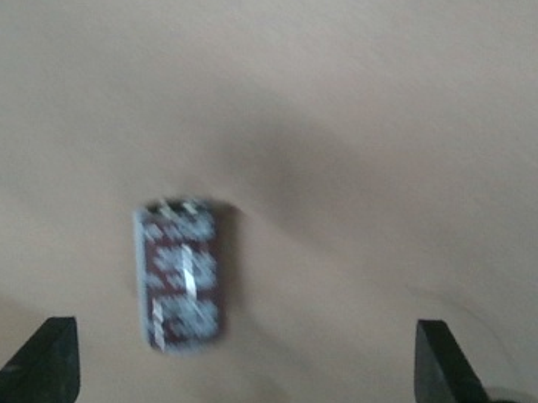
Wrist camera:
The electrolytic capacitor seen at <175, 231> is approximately 0.028 meters in width.
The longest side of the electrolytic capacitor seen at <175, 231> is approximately 0.051 meters.
